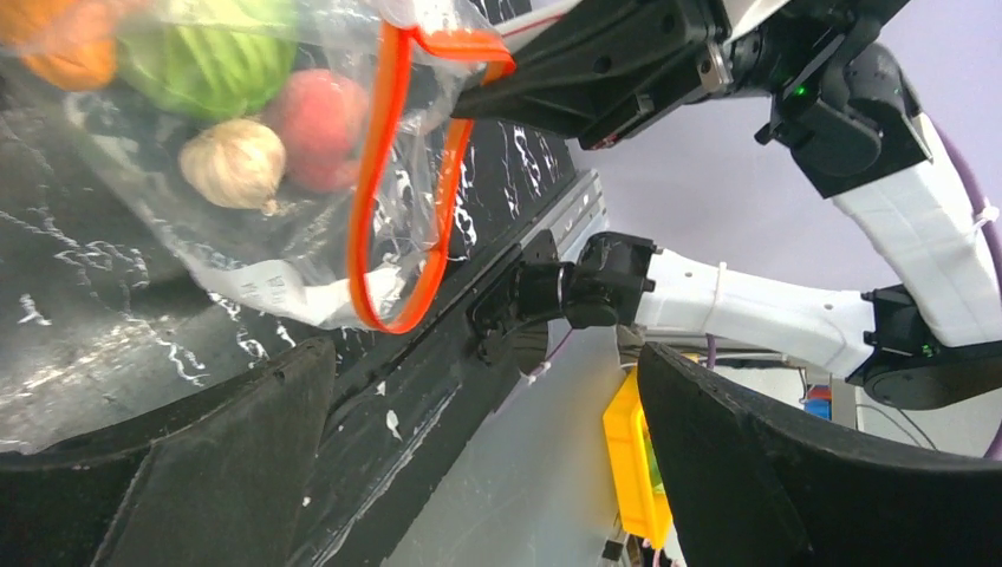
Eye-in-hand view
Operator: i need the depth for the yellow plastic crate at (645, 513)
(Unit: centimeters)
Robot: around 79.1 cm
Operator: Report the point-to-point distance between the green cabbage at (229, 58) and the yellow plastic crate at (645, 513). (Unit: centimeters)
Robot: around 80.7 cm
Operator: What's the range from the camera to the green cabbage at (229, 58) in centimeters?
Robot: around 22.9 cm
